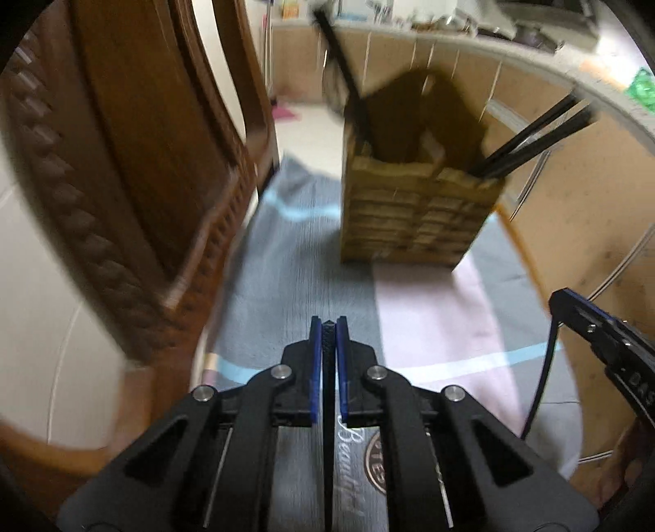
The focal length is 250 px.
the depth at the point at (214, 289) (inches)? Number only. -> 6.6
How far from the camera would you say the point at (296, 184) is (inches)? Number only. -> 13.6
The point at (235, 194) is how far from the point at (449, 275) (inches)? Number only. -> 9.5
